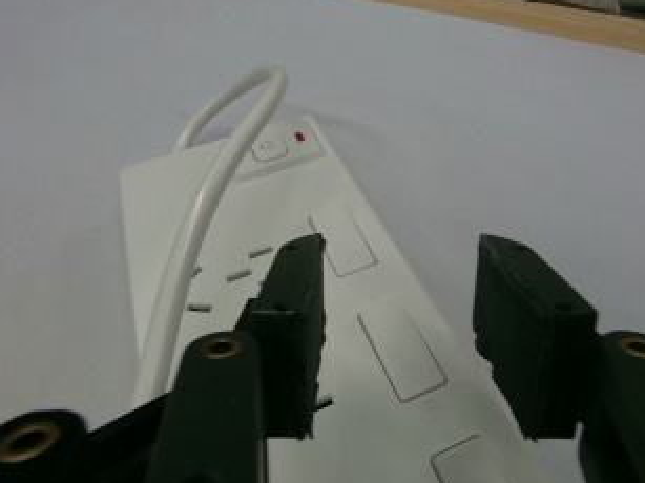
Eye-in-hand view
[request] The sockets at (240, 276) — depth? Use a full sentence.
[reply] The distance from the camera to the sockets at (240, 276) comes out to 14.9 cm.
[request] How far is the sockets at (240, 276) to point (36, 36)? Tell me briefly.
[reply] From the sockets at (240, 276) to point (36, 36) it is 31.7 cm.
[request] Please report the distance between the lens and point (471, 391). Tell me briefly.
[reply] Point (471, 391) sits 11.4 cm from the camera.
